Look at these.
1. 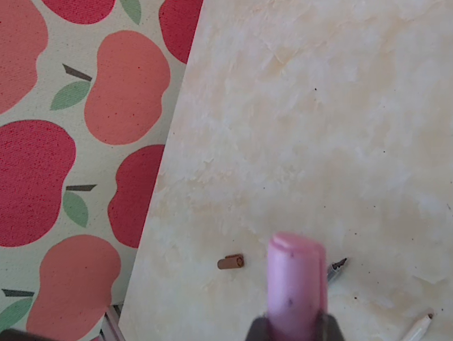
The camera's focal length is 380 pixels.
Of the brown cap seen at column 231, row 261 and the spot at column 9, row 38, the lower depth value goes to the brown cap seen at column 231, row 261.
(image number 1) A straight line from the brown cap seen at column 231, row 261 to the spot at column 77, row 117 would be 0.373 metres long.
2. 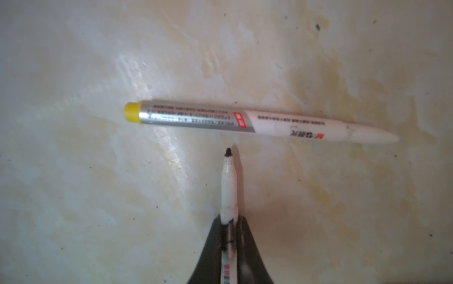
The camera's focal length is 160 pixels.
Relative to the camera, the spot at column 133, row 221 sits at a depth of 0.097 metres.
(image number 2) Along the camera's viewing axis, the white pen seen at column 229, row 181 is 0.083 metres out.
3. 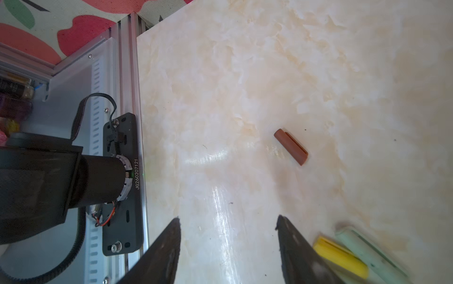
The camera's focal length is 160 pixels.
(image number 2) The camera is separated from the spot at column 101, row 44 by 0.072 metres.
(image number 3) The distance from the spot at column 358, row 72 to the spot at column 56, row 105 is 0.584 metres.
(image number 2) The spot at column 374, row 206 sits 0.093 metres from the camera.
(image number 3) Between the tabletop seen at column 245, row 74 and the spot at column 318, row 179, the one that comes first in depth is the spot at column 318, row 179.
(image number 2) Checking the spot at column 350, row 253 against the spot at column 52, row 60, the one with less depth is the spot at column 52, row 60.
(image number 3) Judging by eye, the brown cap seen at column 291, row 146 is 0.172 metres from the camera.
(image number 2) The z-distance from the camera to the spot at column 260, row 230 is 0.098 metres.
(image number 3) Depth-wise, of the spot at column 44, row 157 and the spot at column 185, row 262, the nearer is the spot at column 44, row 157.
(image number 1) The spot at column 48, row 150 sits 0.663 metres from the camera.
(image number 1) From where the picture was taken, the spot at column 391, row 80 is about 0.311 metres away.
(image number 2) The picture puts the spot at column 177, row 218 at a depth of 0.096 metres.
